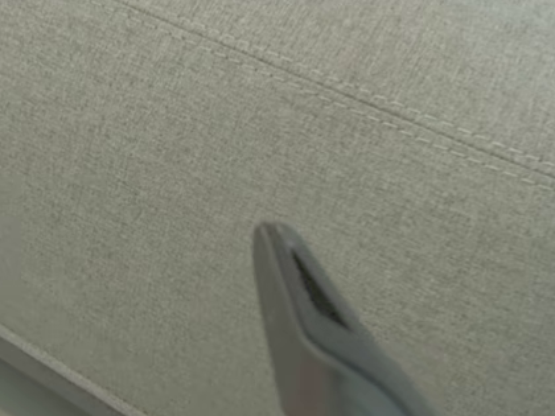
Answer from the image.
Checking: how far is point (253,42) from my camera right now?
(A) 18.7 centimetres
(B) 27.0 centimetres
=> B
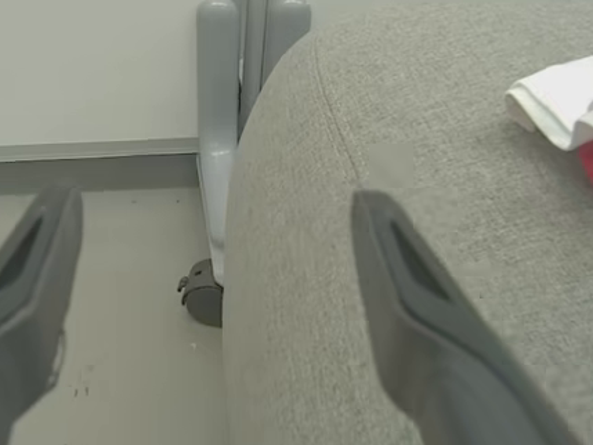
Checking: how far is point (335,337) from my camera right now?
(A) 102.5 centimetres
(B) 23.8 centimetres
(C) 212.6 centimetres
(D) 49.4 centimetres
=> B
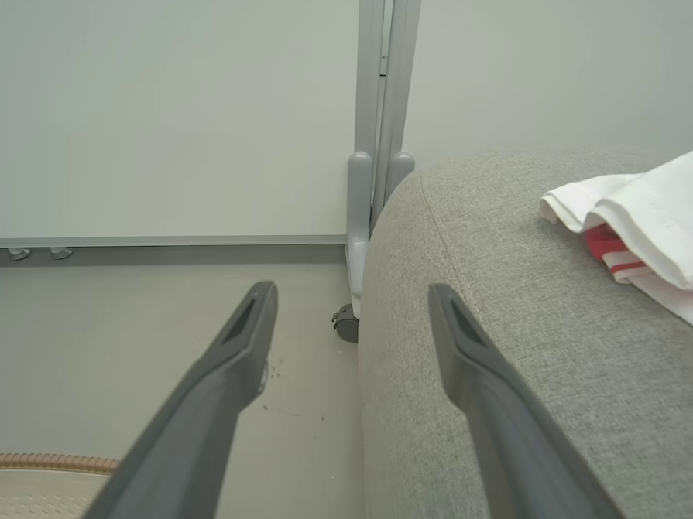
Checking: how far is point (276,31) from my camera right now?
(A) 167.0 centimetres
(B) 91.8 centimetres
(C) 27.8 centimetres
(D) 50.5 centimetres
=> D
